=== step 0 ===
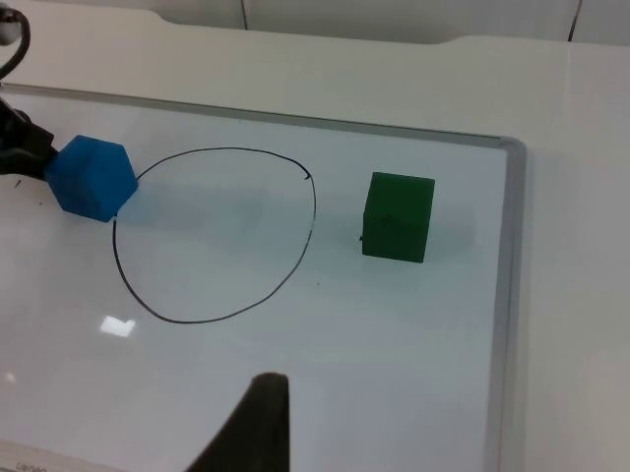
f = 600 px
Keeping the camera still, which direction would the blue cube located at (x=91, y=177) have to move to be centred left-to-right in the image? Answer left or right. right
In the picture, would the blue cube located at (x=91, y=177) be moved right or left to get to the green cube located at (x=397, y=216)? right
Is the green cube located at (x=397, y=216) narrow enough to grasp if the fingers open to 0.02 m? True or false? false
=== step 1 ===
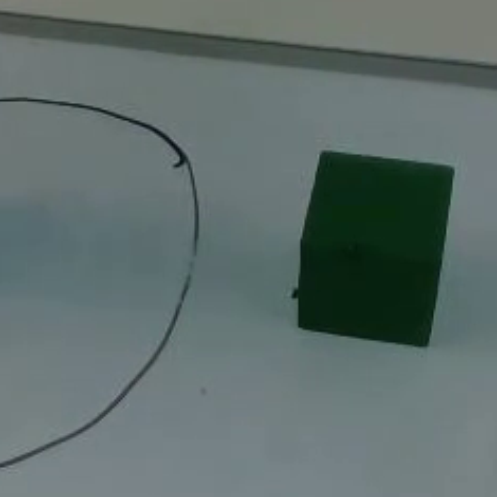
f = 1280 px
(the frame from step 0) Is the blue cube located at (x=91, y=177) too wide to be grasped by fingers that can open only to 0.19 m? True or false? false
